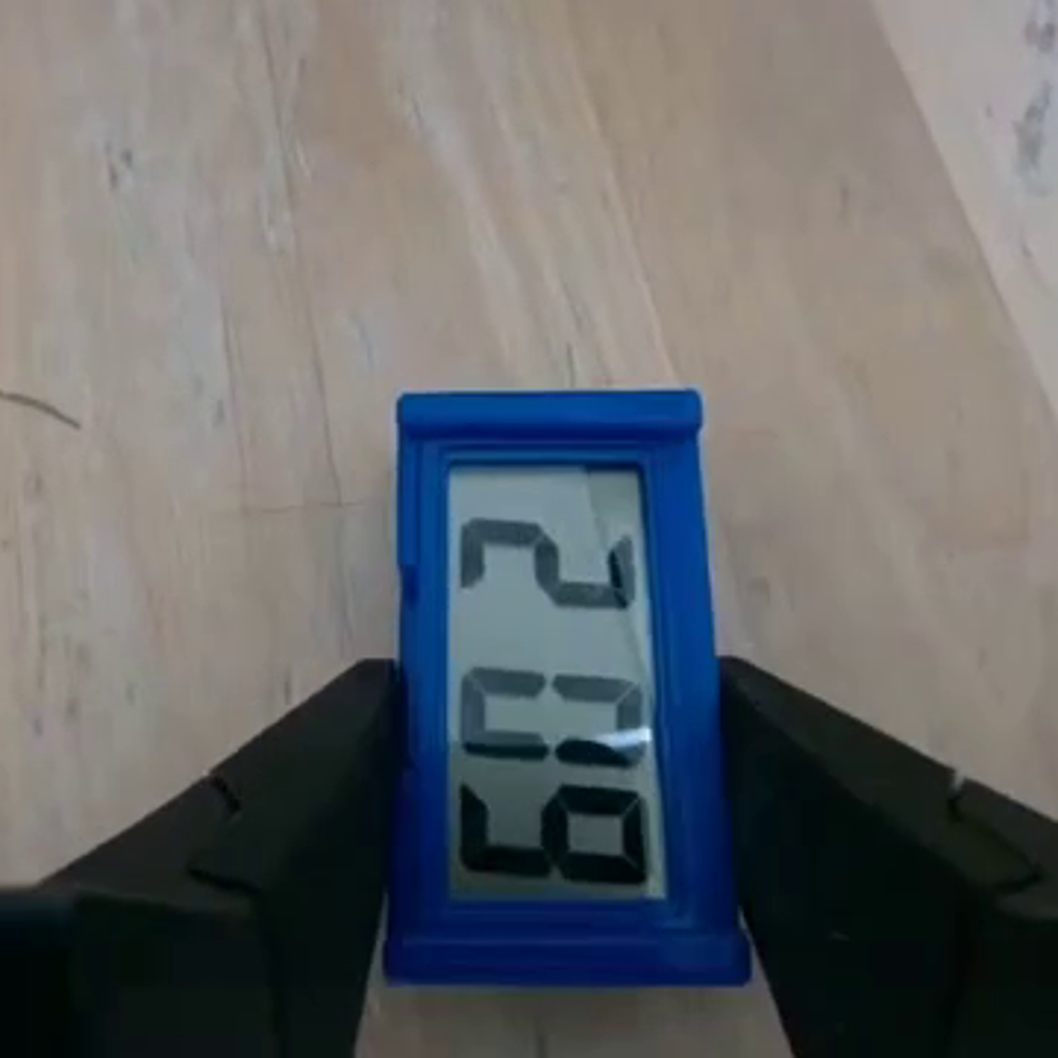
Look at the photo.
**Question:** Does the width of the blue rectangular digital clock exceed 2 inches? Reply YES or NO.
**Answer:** NO

